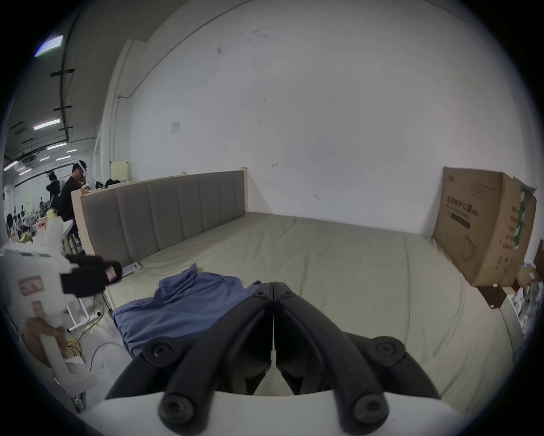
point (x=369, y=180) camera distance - 0.92 meters.
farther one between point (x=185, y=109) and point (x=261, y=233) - Point (x=185, y=109).
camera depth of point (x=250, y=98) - 1.10 meters.
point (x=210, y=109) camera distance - 1.30 meters.
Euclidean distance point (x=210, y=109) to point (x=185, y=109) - 0.50 meters.
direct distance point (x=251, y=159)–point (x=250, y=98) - 0.54 meters.
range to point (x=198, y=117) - 1.39 meters.
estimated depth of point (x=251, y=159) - 1.26 meters.
